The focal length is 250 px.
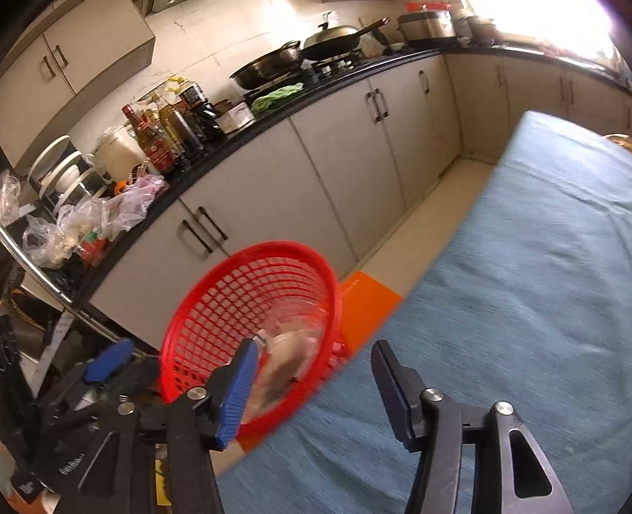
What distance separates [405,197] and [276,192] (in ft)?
2.315

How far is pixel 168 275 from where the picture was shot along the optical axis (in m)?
0.618

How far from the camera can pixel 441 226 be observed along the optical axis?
3.689 ft

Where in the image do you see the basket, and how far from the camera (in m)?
(219, 319), 0.300 m

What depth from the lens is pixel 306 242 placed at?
89.4 cm

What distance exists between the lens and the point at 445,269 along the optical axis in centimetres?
16.8

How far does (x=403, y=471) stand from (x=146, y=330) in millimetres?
772

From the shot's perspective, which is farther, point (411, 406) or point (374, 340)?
point (374, 340)

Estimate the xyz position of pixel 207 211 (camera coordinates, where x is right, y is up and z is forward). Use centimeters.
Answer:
(-29.1, 12.6, 63.6)

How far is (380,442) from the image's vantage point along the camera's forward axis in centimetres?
10.9

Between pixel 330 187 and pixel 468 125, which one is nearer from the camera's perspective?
pixel 330 187

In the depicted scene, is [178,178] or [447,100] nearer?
[178,178]

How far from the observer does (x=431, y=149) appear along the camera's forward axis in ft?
3.837

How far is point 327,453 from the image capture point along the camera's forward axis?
11.5 centimetres

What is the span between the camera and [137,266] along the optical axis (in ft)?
1.803

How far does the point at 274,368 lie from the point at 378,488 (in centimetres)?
14.8

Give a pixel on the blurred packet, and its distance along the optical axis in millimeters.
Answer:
[285, 357], 221 millimeters

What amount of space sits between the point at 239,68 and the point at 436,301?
131.6 centimetres

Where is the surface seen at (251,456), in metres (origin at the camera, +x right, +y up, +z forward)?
(-0.043, -0.131, 0.126)
